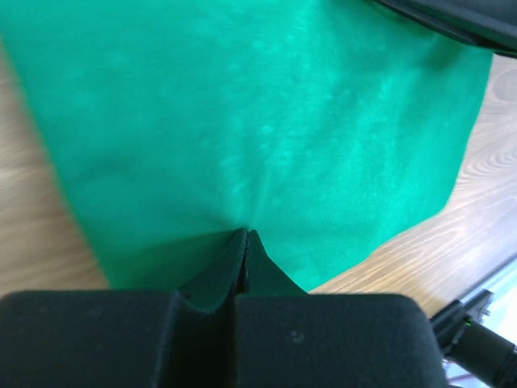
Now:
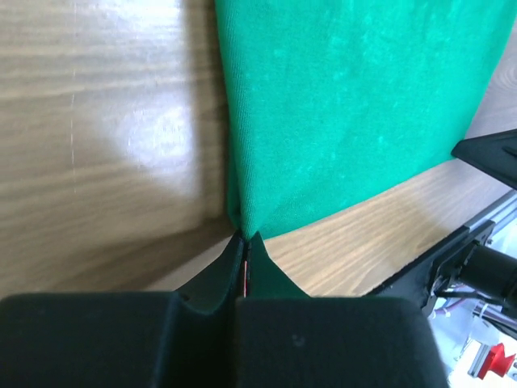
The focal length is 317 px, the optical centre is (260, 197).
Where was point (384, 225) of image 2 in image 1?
hidden
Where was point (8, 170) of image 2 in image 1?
out of view
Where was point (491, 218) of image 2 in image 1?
[488, 288]
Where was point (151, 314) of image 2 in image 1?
on the gripper
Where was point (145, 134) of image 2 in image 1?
hidden
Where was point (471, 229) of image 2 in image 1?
[464, 303]
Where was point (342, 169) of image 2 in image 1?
hidden
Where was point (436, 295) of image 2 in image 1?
hidden
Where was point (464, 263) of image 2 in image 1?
[454, 343]
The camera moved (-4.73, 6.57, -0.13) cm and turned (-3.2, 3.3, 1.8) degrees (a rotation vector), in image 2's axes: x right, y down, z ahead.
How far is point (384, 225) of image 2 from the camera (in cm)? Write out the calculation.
In image 1: hidden, so can't triangulate
Depth ~ 26.5 cm
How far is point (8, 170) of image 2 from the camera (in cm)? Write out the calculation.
In image 1: out of view, so can't triangulate
Depth ~ 9.2 cm
